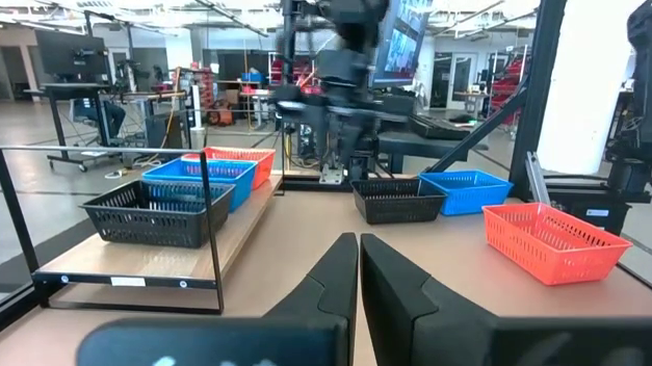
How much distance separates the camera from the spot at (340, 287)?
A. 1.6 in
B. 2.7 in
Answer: B
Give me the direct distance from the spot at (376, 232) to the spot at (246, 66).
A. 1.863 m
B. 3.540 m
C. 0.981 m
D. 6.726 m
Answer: B
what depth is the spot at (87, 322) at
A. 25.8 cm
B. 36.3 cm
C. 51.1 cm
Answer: B
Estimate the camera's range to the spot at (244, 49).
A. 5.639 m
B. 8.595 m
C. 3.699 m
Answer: C
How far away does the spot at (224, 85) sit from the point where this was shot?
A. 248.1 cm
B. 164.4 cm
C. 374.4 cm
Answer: C
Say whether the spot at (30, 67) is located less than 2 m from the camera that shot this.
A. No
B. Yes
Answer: A
